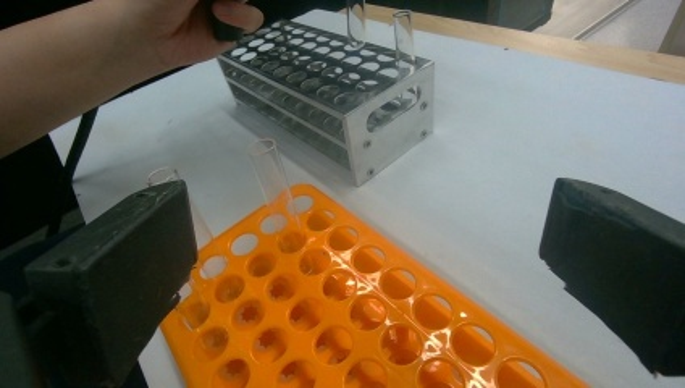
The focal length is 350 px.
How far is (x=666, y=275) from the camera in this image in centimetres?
6.0

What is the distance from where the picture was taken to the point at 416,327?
0.535 feet

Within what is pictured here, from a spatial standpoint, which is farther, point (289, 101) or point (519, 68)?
point (519, 68)

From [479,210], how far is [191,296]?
0.678 ft

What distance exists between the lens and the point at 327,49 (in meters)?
0.349

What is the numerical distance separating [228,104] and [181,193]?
41.2 cm

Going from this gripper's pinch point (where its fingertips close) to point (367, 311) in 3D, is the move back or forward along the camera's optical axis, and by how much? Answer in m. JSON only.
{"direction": "forward", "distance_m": 0.067}

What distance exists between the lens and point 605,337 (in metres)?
0.191

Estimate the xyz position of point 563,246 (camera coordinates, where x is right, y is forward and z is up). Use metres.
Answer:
(0.050, 0.080, -0.012)

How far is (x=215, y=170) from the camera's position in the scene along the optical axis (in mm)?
362

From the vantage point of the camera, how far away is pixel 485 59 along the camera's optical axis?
43.3 centimetres

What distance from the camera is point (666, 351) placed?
0.062 meters

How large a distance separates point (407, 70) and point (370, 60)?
4.1cm

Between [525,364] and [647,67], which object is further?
[647,67]

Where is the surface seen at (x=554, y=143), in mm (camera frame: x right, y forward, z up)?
(187, 306, 44)

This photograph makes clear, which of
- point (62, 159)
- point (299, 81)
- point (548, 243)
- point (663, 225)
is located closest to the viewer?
point (663, 225)

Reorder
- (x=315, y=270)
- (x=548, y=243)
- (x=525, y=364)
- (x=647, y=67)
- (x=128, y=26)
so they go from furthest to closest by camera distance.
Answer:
(x=647, y=67) > (x=128, y=26) > (x=315, y=270) > (x=525, y=364) > (x=548, y=243)

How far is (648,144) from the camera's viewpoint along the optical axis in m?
0.286

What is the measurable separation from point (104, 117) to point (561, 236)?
58.4 cm

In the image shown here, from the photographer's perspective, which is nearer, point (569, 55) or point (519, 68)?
point (519, 68)

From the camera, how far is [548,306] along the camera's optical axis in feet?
0.680

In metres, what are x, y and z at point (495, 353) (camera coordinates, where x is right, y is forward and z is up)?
(0.066, 0.151, -0.069)

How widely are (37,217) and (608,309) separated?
1.625 metres

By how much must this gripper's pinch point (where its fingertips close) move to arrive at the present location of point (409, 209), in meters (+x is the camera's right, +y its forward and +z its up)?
(0.045, 0.169, -0.006)

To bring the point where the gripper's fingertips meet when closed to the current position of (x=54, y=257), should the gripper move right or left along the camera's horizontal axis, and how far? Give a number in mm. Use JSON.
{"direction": "left", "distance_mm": 56}

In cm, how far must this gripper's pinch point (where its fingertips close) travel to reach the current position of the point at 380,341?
8.0

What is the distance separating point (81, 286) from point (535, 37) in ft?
1.923
